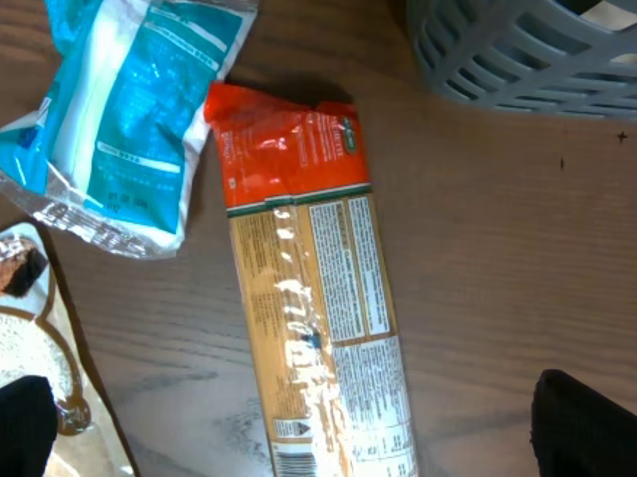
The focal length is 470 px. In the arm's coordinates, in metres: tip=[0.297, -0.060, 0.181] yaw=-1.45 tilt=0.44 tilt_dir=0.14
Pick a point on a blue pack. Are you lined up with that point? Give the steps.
Blue pack: at (92, 162)
Going straight down, the gripper lands at: (273, 295)
Gap right in the image ≈ -0.088 m
Gap up in the image ≈ 0.068 m
Image right, in the arm's axes = (cos(yaw), sin(yaw)) = (cos(-1.45), sin(-1.45)) = (0.121, -0.993)
Image up, in the arm's axes = (-sin(yaw), cos(yaw)) = (0.993, 0.121)
Move = gap right × image right + gap up × image up = -0.088 × (0.121, -0.993) + 0.068 × (0.993, 0.121) = (0.057, 0.096) m
New position = tip + move = (0.297, -0.060) + (0.057, 0.096) = (0.354, 0.036) m
Distance to move = √(0.057² + 0.096²) = 0.112 m
Lined up (within 0.02 m)? 0.112 ≥ 0.02, so no
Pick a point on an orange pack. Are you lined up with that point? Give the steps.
Orange pack: at (319, 309)
Going straight down, the gripper lands at: (273, 295)
Gap right in the image ≈ 0.024 m
Gap up in the image ≈ -0.006 m
Image right, in the arm's axes = (cos(yaw), sin(yaw)) = (cos(-1.45), sin(-1.45)) = (0.121, -0.993)
Image up, in the arm's axes = (-sin(yaw), cos(yaw)) = (0.993, 0.121)
Move = gap right × image right + gap up × image up = 0.024 × (0.121, -0.993) + (-0.006) × (0.993, 0.121) = (-0.003, -0.025) m
New position = tip + move = (0.297, -0.060) + (-0.003, -0.025) = (0.294, -0.085) m
Distance to move = √((-0.003)² + (-0.025)²) = 0.025 m
Lined up (within 0.02 m)? 0.025 ≥ 0.02, so no
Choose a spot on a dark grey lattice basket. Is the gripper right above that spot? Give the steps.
Dark grey lattice basket: at (517, 55)
Going straight down, the gripper lands at: (273, 295)
Gap right in the image ≈ 0.085 m
Gap up in the image ≈ 0.097 m
Image right, in the arm's axes = (cos(yaw), sin(yaw)) = (cos(-1.45), sin(-1.45)) = (0.121, -0.993)
Image up, in the arm's axes = (-sin(yaw), cos(yaw)) = (0.993, 0.121)
Move = gap right × image right + gap up × image up = 0.085 × (0.121, -0.993) + 0.097 × (0.993, 0.121) = (0.107, -0.073) m
New position = tip + move = (0.297, -0.060) + (0.107, -0.073) = (0.404, -0.133) m
Distance to move = √(0.107² + (-0.073)²) = 0.130 m
Lined up (within 0.02 m)? 0.130 ≥ 0.02, so no
